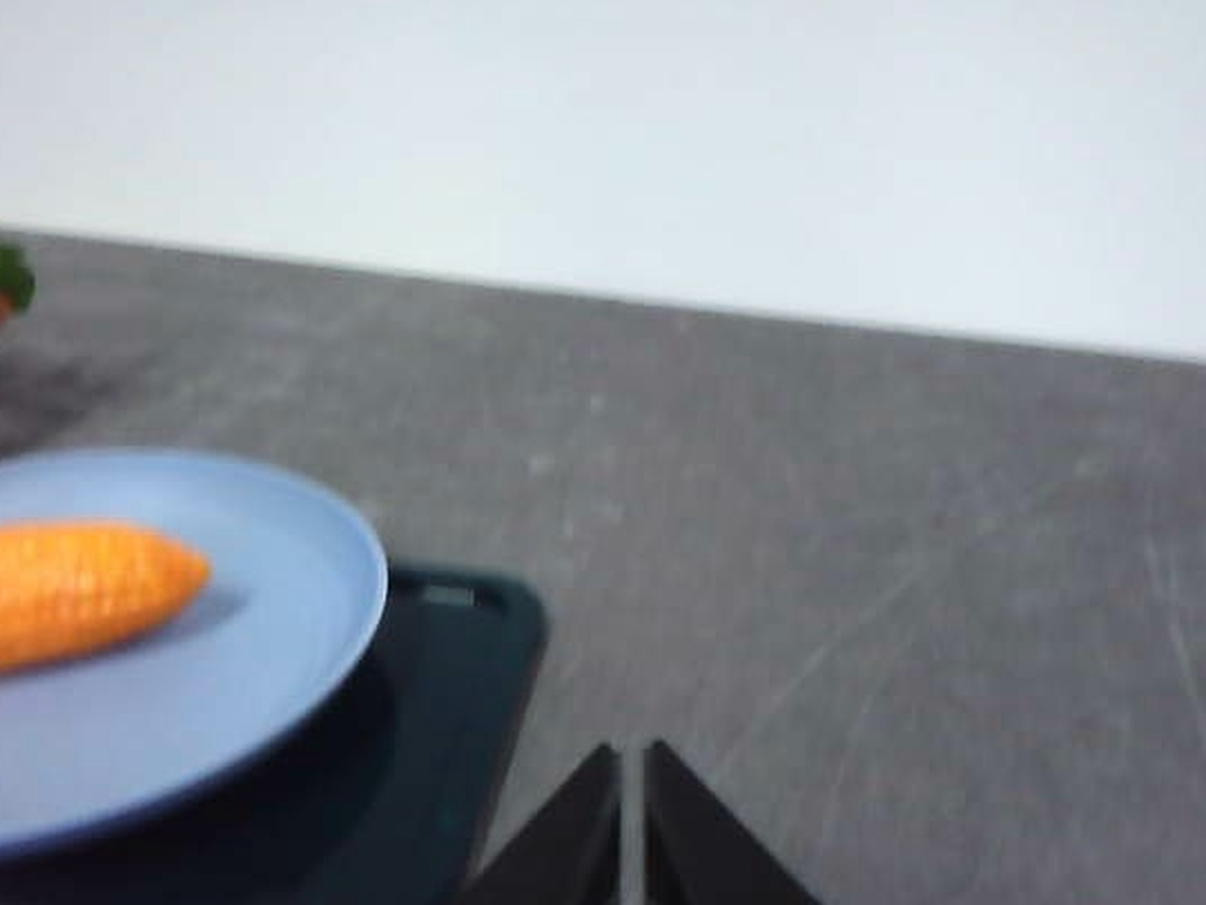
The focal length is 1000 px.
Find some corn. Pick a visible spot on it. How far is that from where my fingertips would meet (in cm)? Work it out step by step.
Where the fingertips would meet: at (634, 773), depth ≈ 12.3 cm
Corn: at (36, 598), depth ≈ 29.5 cm
Ahead = object depth - fingertip depth = 29.5 - 12.3 = 17.2 cm
Right of the fingertips ≈ -17.3 cm
Down from the fingertips ≈ -1.0 cm
Total distance = √(ahead² + right² + down²) = √(17.2² + (-17.3)² + (-1.0)²) = 24.4 cm
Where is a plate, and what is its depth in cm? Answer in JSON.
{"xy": [277, 647], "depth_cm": 33.1}
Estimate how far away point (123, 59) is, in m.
0.69
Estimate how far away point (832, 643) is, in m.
0.38
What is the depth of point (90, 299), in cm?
63.0
